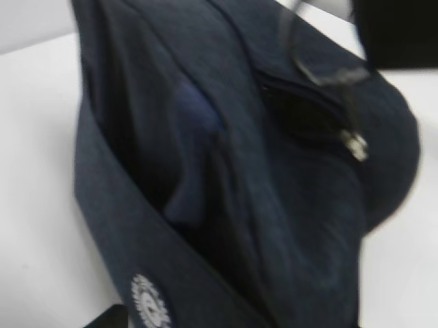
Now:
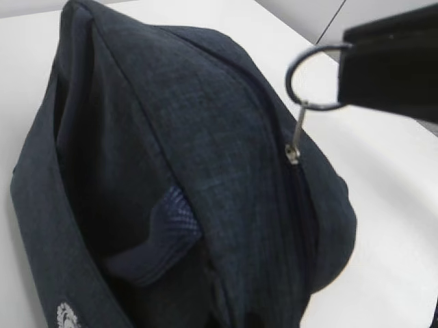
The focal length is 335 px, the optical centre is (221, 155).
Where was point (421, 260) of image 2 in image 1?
out of view
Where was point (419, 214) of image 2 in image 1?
out of view
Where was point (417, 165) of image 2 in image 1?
out of view
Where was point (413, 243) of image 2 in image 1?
out of view
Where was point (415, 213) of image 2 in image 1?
out of view
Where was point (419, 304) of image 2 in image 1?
out of view
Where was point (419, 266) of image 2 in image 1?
out of view
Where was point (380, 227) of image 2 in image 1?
out of view
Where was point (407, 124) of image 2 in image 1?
out of view
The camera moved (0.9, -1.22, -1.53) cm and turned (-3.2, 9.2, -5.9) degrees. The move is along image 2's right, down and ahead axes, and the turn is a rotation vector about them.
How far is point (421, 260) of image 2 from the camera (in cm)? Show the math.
Same point in image 1: out of view, so can't triangulate
Depth ≈ 41.2 cm
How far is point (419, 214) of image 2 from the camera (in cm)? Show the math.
Same point in image 1: out of view, so can't triangulate
Depth ≈ 45.1 cm
